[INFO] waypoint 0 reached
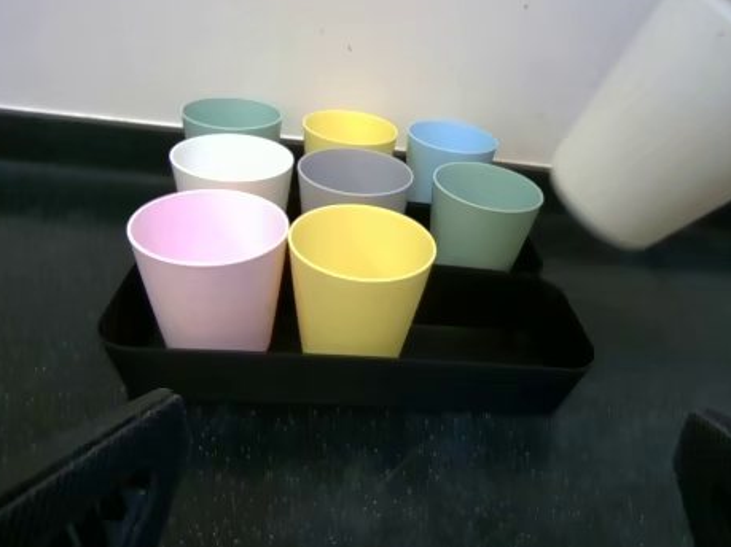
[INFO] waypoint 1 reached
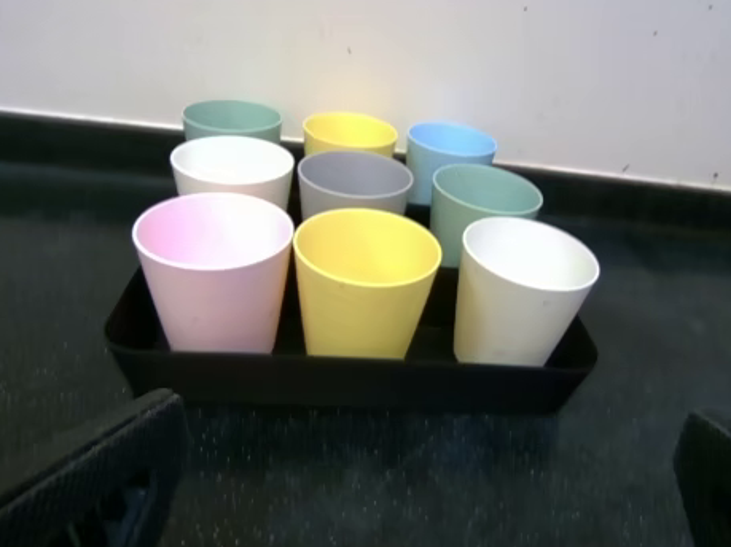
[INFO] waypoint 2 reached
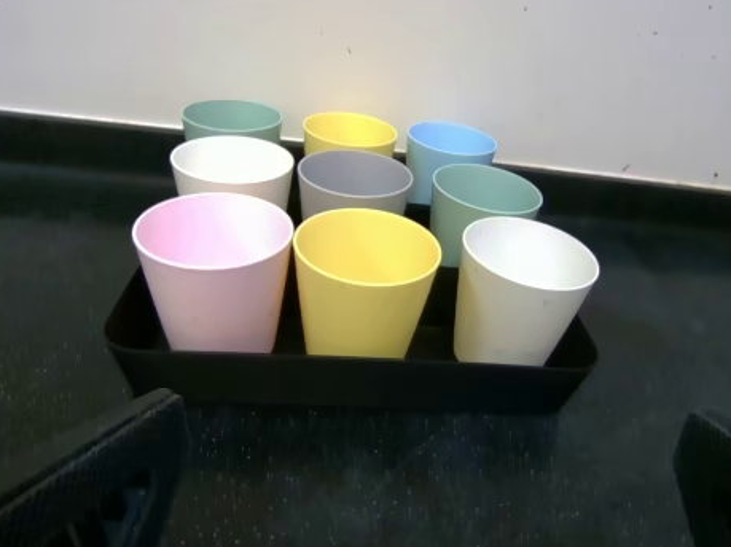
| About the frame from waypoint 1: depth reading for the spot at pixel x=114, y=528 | 9.3 cm |
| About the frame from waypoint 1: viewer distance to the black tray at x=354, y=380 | 26.7 cm |
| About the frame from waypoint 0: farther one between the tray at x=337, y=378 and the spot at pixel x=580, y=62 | The spot at pixel x=580, y=62 |
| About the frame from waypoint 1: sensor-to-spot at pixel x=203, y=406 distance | 27.8 cm |
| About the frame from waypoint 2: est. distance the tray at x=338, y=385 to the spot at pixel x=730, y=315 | 33.2 cm |
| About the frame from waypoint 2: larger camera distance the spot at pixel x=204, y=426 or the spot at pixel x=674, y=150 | The spot at pixel x=674, y=150 |
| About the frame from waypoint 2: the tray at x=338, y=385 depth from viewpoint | 27.0 cm |
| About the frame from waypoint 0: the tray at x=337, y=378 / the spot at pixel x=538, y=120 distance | 31.6 cm |
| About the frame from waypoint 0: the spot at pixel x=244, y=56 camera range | 42.5 cm |
